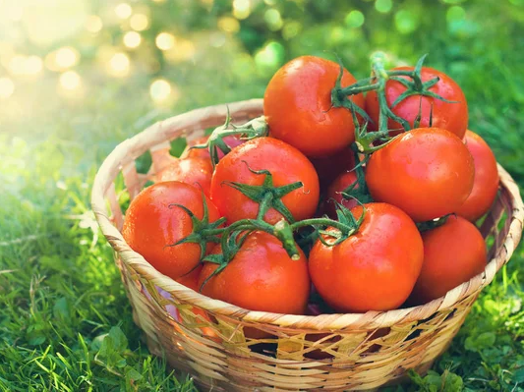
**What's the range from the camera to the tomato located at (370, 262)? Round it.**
0.57 m

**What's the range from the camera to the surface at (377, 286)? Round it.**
0.57 m

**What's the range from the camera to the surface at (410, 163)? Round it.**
0.60 m

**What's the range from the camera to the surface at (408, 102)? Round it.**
0.64 m

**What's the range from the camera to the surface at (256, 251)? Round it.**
0.59 m

